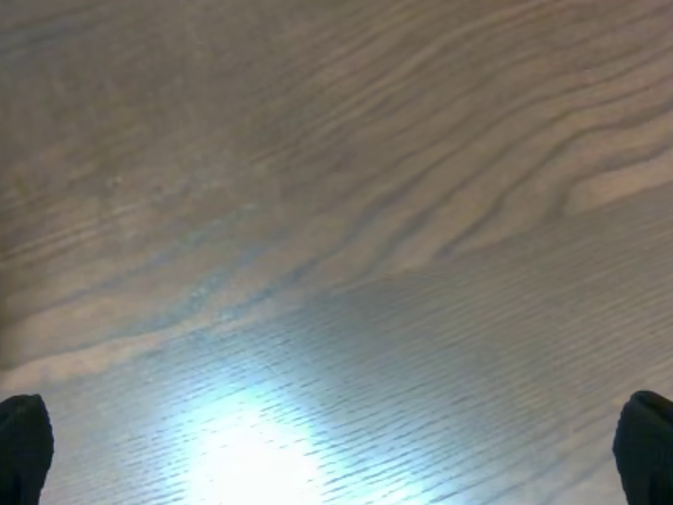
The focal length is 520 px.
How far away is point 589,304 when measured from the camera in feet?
1.005

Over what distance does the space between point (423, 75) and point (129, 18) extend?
16.9cm

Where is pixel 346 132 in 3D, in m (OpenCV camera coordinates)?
(0.005, -0.069, 0.295)

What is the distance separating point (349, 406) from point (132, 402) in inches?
5.23

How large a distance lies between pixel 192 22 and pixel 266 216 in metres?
0.116

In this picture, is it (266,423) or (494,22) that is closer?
(494,22)

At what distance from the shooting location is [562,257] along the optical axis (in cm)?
30.3

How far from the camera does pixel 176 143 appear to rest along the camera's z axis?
29.6cm

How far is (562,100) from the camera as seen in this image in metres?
0.292

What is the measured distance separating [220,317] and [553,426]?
214 millimetres

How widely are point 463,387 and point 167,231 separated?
200mm

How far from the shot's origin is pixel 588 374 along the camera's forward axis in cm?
31.1

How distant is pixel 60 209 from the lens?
0.985 feet

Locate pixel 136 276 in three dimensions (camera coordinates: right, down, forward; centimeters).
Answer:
(-11.8, 1.4, 30.5)

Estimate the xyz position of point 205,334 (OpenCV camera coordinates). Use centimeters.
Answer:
(-7.9, 4.9, 30.9)

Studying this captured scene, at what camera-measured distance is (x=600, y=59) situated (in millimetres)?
290

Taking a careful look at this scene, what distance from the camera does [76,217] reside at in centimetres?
30.1

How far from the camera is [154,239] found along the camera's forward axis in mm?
302
